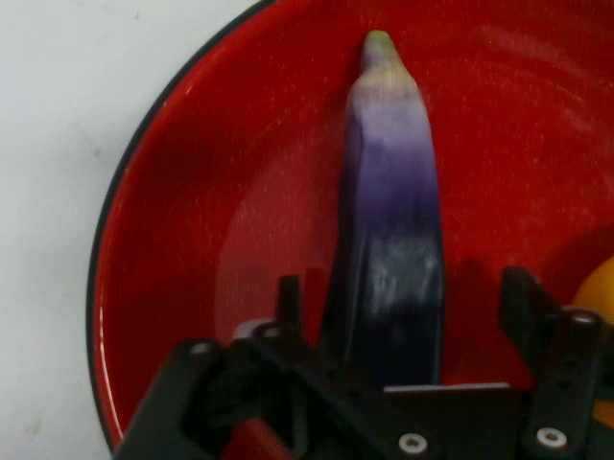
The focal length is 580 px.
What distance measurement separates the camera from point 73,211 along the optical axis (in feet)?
0.735

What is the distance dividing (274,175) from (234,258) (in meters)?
0.035

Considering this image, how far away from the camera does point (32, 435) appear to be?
0.730 feet

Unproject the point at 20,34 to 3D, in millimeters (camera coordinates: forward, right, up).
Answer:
(229, -112, 77)

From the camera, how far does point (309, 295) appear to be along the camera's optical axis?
21.5 centimetres

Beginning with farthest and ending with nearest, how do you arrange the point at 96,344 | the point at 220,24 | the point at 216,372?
1. the point at 220,24
2. the point at 96,344
3. the point at 216,372

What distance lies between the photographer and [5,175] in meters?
0.227

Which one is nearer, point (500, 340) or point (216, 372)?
point (216, 372)

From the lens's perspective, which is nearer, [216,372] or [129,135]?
[216,372]

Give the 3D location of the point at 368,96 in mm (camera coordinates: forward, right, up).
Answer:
(183, 19, 42)

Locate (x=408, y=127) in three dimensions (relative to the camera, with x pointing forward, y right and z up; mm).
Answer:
(181, 31, 32)

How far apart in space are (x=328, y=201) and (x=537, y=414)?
0.125 metres

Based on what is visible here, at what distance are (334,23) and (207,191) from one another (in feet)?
0.241

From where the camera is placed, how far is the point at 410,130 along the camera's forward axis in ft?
0.593

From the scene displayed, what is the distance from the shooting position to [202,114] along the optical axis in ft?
0.647

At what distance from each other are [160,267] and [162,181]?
31 mm

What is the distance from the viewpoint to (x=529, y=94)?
211 mm

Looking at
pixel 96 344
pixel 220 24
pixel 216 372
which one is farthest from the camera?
pixel 220 24

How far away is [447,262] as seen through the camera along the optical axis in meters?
0.212

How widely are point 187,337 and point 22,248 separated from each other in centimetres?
7.4

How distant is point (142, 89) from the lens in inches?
8.80

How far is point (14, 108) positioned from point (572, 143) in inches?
8.25
